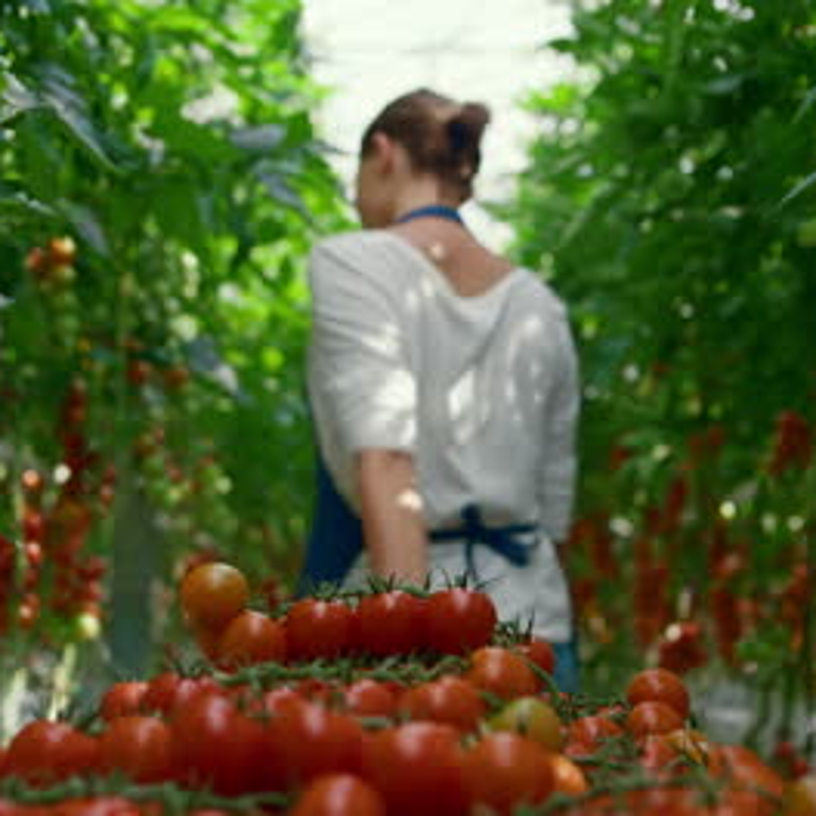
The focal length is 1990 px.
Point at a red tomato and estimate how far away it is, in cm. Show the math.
Position in the image: (217, 746)
Edges: (180, 706), (255, 786)
Apparent size = sqrt((255 - 180)^2 + (786 - 706)^2) = 110 px
Physical size ≈ 5.0 cm
Depth = focal length * physical size / apparent size = 1990 * 5.0 / 110 = 90.5 cm
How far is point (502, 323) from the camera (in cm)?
175.5
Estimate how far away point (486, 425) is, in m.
1.730
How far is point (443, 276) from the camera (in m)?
1.731
